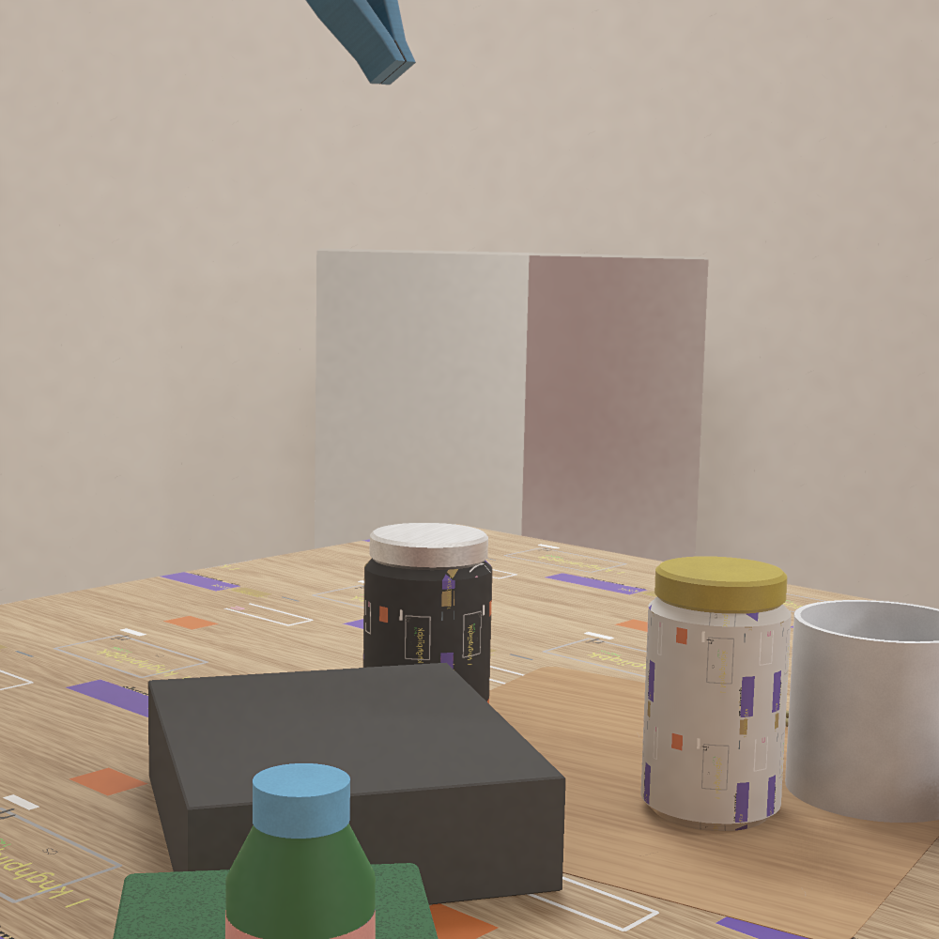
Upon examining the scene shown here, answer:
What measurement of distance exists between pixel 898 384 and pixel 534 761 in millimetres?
2806

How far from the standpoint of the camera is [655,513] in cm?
257.7

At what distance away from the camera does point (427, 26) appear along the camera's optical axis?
3.102 m

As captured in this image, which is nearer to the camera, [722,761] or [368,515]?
[722,761]

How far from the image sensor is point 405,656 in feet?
2.723

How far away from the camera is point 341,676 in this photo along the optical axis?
76.4 centimetres

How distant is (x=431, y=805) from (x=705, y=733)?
150mm

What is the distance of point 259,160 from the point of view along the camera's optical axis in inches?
122.71

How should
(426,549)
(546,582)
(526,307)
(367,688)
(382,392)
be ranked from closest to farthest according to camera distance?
(367,688), (426,549), (546,582), (526,307), (382,392)

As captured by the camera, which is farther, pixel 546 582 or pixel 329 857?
pixel 546 582

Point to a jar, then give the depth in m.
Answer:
(429,599), 0.824 m

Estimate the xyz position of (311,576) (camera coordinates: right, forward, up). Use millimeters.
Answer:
(-131, 1237, -88)

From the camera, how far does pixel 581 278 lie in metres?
2.349

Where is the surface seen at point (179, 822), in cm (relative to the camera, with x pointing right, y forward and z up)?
(-11.8, 61.0, -14.3)

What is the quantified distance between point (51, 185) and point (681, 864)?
2722 mm

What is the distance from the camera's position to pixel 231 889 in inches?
17.97

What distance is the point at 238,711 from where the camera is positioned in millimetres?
703

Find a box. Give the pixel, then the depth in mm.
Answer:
(397, 760), 640 mm

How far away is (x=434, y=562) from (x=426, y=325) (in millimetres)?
1602
